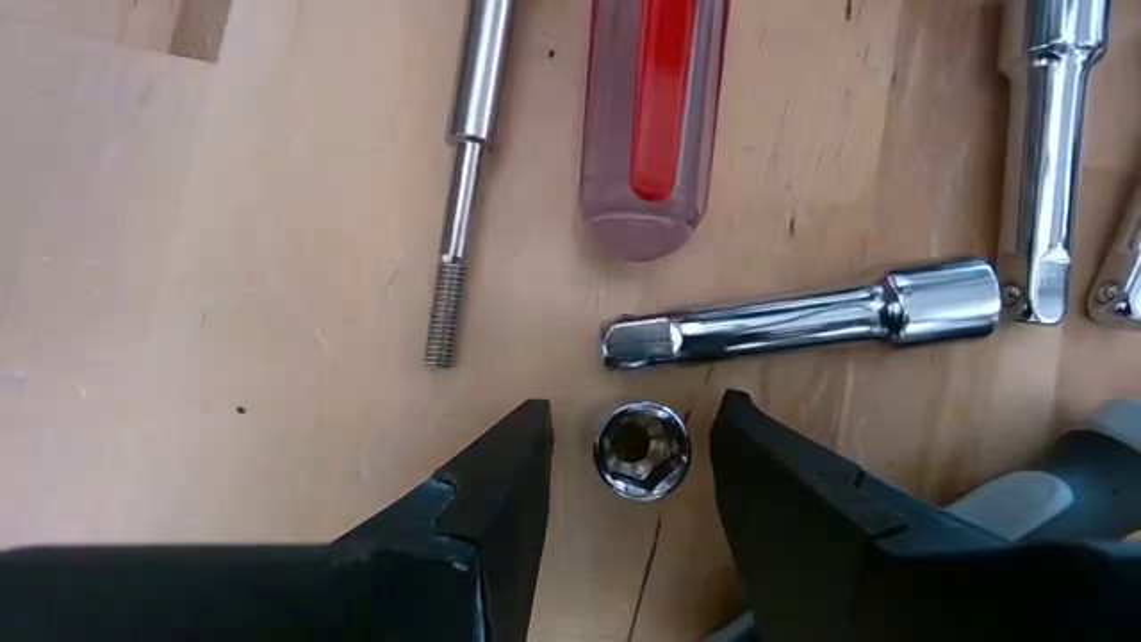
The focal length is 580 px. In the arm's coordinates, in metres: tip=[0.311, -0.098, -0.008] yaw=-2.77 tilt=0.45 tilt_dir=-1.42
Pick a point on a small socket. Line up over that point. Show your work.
Small socket: at (640, 452)
Where the gripper would land: (628, 427)
Gap right in the image: about 0.001 m
Gap up in the image: about -0.004 m
Image right, in the arm's axes = (cos(yaw), sin(yaw)) = (cos(-2.77), sin(-2.77)) = (-0.932, -0.363)
Image up, in the arm's axes = (-sin(yaw), cos(yaw)) = (0.363, -0.932)
Move = gap right * image right + gap up * image up = 0.001 * (-0.932, -0.363) + (-0.004) * (0.363, -0.932) = (-0.002, 0.003) m
New position = tip + move = (0.311, -0.098) + (-0.002, 0.003) = (0.309, -0.095) m
Length of the move = sqrt((-0.002)^2 + 0.003^2) = 0.004 m
Lined up before moving (within 0.02 m)? 0.004 < 0.02, so yes
